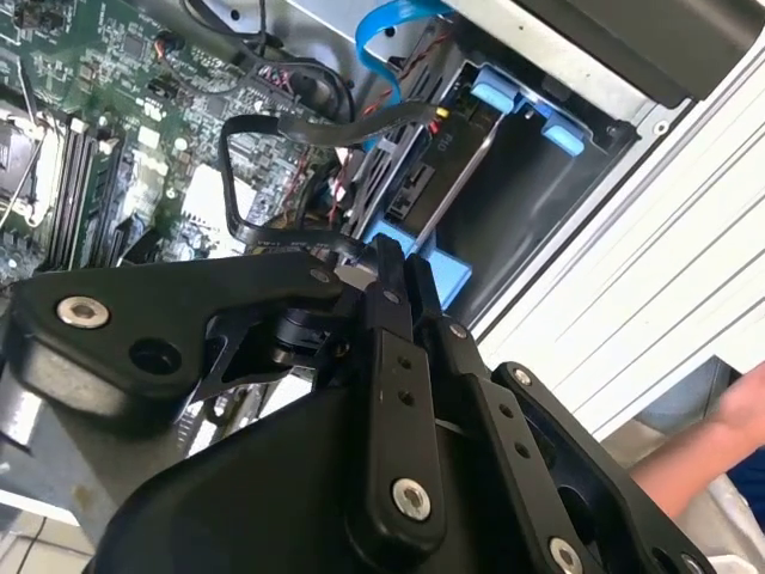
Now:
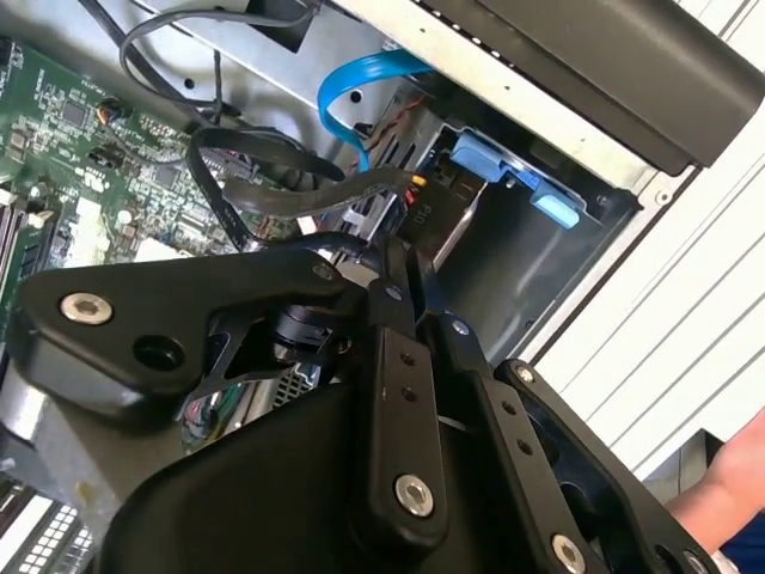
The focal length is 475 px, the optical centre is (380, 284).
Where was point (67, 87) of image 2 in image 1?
[126, 21]
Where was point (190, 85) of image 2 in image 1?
[236, 16]
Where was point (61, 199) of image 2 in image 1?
[125, 127]
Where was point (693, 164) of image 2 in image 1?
[689, 97]
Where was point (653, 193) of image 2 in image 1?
[650, 124]
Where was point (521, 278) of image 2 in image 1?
[536, 202]
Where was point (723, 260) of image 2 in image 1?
[750, 192]
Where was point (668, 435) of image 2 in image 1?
[680, 361]
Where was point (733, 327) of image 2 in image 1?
[754, 259]
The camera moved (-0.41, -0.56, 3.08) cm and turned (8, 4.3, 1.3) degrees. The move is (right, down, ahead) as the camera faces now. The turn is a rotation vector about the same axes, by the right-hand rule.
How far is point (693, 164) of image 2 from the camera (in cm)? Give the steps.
Match in image 1: (689, 97)
Lens distortion: small
Corrected for the turn = (689, 97) rotated by (-8, -4.3, -1.3) degrees = (626, 170)
Shift in x = 626 - 693 = -67 px
Pixels from centre = 626 - 380 = 246 px
Depth = (focal length * move right - pixels from centre * move ahead) / shift = (475 * (-0.41) - 246 * 3.08) / (-67) = (-194.75 - 757.68) / (-67) = -952.43 / (-67) = 14.2 cm
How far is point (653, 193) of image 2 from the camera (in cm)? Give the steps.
Match in image 1: (650, 124)
Lens distortion: small
Corrected for the turn = (650, 124) rotated by (-8, -4.3, -1.3) degrees = (593, 194)
Shift in x = 593 - 653 = -60 px
Pixels from centre = 593 - 380 = 213 px
Depth = (focal length * move right - pixels from centre * move ahead) / shift = (475 * (-0.41) - 213 * 3.08) / (-60) = (-194.75 - 656.04) / (-60) = -850.79 / (-60) = 14.2 cm
